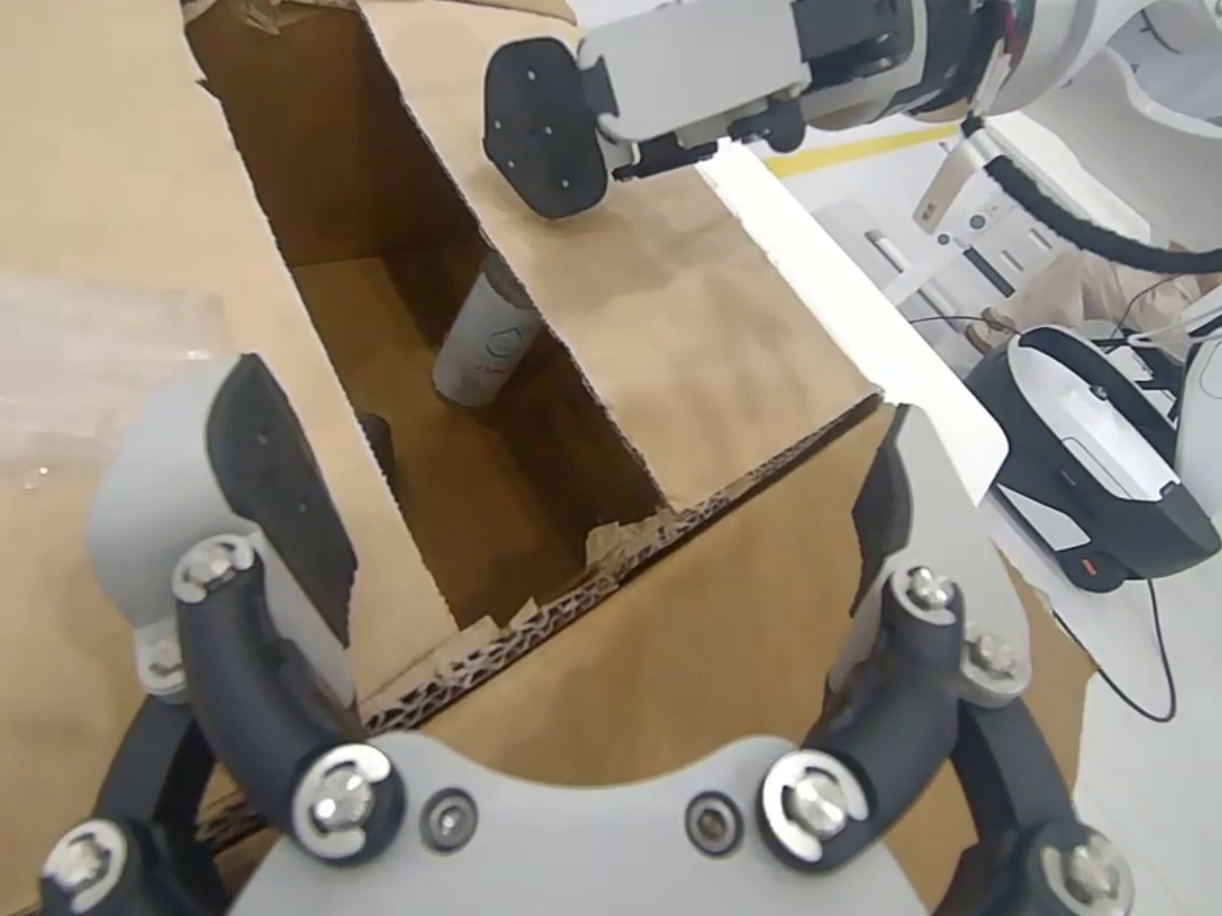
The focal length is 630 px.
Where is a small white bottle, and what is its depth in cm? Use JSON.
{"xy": [496, 322], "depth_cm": 28.0}
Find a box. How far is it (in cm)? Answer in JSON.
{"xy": [101, 43], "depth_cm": 15.5}
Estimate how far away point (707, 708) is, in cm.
12.7
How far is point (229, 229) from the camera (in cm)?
14.7
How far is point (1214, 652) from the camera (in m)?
1.811
